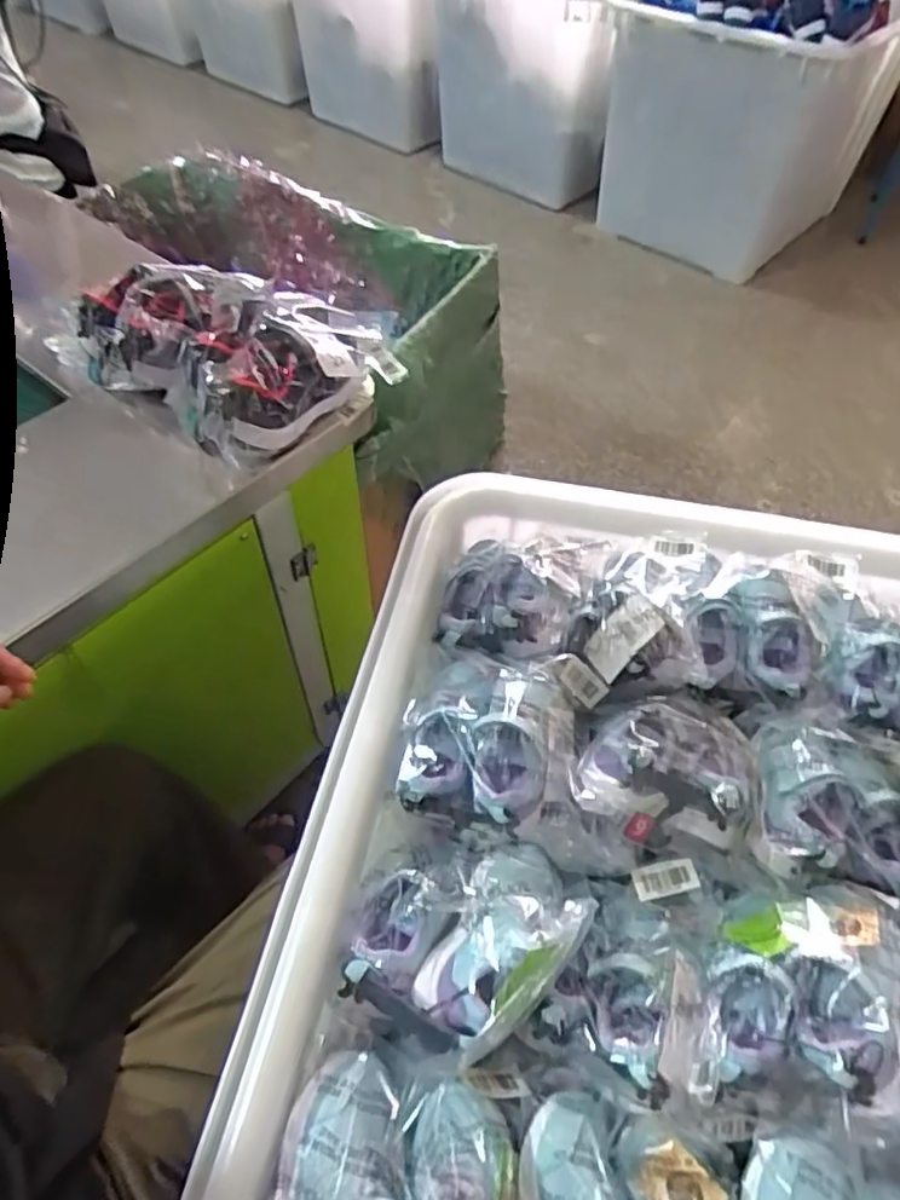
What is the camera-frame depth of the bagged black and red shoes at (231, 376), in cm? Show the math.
Opposite edges: (87, 291), (392, 383)
Physical size parallel to the image plane ≈ 34.4 cm
Apparent size = √((392 − 87)² + (383 − 291)²) = 319 px
Focal length ≈ 690 px
Distance = focal length × physical size ÷ apparent size = 690 × 34.4 ÷ 319 = 74.4 cm
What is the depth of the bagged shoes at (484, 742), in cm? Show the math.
Opposite edges: (402, 745), (574, 744)
Physical size parallel to the image plane ≈ 15.1 cm
Apparent size = √((574 − 402)² + (745 − 744)²) = 172 px
Distance = focal length × physical size ÷ apparent size = 690 × 15.1 ÷ 172 = 60.6 cm
